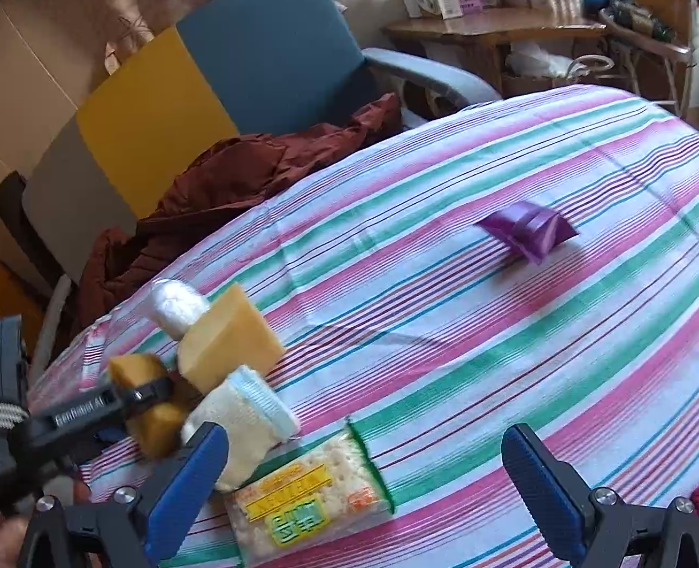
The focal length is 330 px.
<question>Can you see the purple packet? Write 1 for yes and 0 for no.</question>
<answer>1</answer>
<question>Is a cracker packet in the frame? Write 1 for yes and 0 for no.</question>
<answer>1</answer>
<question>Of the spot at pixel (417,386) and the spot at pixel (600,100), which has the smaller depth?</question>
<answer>The spot at pixel (417,386).</answer>
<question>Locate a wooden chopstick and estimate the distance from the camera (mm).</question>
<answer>Not in the image.</answer>
